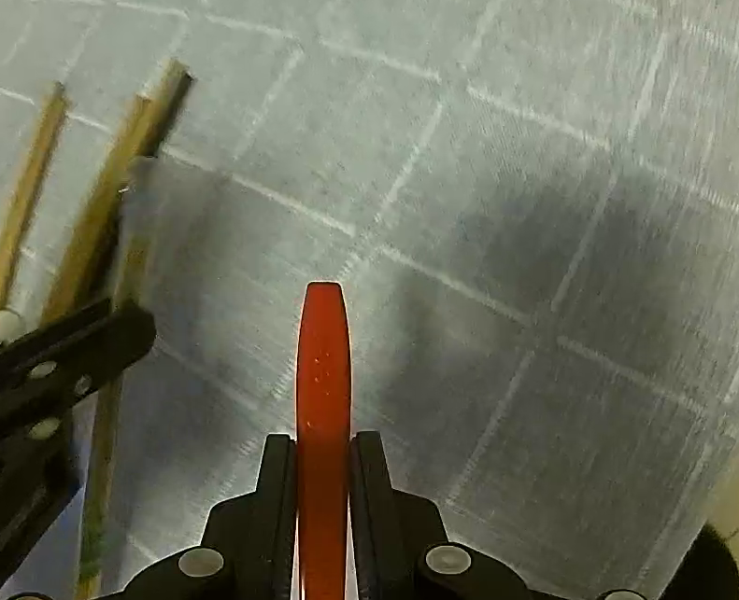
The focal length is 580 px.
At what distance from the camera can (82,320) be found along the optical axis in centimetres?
16.9

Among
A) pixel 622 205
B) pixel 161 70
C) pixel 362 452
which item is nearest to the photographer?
pixel 362 452

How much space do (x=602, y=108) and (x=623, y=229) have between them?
0.049 m

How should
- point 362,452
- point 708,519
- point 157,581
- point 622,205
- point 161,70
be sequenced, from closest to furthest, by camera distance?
1. point 157,581
2. point 362,452
3. point 708,519
4. point 622,205
5. point 161,70

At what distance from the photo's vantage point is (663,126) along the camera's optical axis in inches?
7.46

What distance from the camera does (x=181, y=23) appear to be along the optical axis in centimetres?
25.8

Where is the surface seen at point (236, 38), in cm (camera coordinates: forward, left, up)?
(24.6, 6.1, 12.3)

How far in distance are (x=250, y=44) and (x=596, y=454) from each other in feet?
0.728

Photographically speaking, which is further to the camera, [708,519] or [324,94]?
[324,94]

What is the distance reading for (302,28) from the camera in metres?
0.238

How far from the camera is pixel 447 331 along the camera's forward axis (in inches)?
7.57

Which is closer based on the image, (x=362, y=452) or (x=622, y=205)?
(x=362, y=452)

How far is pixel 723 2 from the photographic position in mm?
193

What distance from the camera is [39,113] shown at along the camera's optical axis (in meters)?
0.269

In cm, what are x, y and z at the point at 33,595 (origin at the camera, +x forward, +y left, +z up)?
(6.4, 4.7, -4.3)

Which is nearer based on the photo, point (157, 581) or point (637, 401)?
point (157, 581)

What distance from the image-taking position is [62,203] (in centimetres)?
24.8

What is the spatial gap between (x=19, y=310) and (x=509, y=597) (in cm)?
25.4

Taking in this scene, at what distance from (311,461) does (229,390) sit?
0.097 m

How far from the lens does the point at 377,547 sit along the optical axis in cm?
8.4

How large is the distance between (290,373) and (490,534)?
3.48 inches

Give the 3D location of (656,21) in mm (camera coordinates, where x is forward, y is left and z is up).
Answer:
(199, -122, 115)

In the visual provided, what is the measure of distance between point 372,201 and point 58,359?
0.122 m
